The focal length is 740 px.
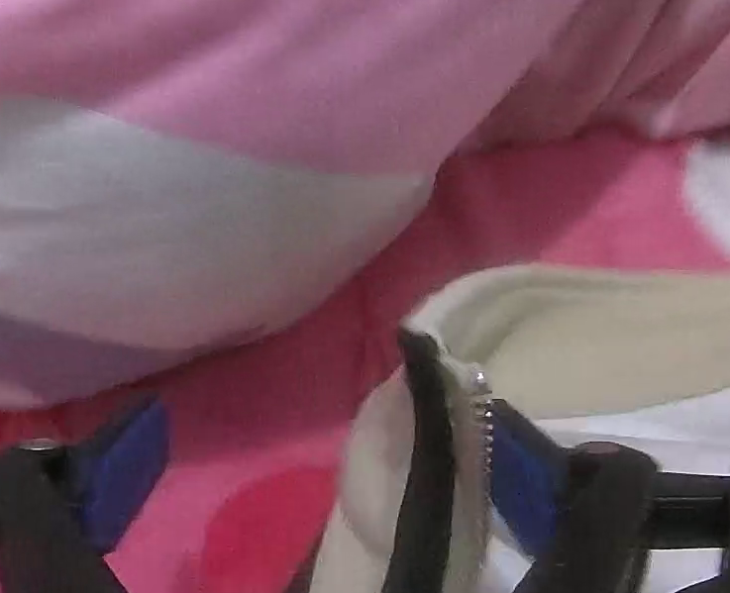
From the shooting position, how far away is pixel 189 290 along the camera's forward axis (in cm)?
18.2

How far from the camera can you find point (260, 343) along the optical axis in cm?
27.7

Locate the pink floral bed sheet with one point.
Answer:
(567, 201)

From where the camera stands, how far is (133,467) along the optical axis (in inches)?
4.45

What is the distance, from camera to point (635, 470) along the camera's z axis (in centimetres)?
9.3

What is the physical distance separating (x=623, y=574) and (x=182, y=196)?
0.405 ft

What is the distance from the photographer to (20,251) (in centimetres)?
16.7

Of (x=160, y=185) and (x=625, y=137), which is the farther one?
(x=625, y=137)

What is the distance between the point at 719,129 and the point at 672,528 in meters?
0.310

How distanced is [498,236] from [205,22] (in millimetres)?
192

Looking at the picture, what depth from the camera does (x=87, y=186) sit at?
15.6 cm

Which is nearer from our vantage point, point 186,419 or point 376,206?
point 376,206

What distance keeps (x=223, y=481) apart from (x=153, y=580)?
4.3 cm

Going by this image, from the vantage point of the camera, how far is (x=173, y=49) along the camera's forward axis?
14.3 cm

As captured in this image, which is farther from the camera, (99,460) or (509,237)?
(509,237)

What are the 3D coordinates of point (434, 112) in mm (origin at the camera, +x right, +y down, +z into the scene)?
(17, -45, 174)

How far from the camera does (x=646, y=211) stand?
1.019 ft

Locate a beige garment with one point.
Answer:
(715, 320)

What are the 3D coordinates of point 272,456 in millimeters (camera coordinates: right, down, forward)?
(-31, 55, 247)
